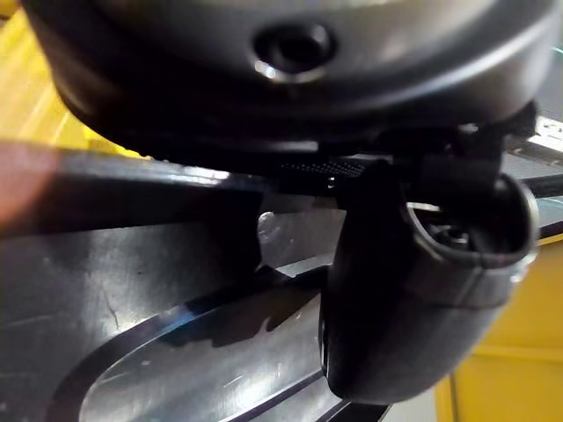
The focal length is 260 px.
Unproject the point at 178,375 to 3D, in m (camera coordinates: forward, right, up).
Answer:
(0.096, -0.042, -0.055)

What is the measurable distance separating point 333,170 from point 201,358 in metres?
0.09

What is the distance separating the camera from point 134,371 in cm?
8.6

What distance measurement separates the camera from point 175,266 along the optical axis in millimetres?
84

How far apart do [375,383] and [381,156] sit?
0.210ft

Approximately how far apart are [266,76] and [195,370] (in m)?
0.10

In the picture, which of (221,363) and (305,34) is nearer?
(305,34)

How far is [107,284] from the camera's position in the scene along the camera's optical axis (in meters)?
0.07

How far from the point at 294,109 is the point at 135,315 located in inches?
3.03

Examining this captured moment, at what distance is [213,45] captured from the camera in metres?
0.05

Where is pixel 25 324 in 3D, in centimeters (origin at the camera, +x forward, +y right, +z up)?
(6.3, -6.6, -2.4)

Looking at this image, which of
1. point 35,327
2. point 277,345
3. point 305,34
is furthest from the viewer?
point 277,345

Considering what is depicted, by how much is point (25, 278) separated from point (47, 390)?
0.111ft

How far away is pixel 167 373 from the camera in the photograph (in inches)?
3.68

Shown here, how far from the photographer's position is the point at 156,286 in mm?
82

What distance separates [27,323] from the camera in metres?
0.06

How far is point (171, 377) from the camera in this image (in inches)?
3.73

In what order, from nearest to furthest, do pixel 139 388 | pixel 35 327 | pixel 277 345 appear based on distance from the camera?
pixel 35 327 < pixel 139 388 < pixel 277 345

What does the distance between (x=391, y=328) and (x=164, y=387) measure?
0.08 metres

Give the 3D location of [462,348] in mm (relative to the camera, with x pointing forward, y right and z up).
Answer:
(62, 40, -29)

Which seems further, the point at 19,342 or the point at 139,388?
the point at 139,388

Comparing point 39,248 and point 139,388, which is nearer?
point 39,248

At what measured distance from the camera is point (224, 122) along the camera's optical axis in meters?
0.05
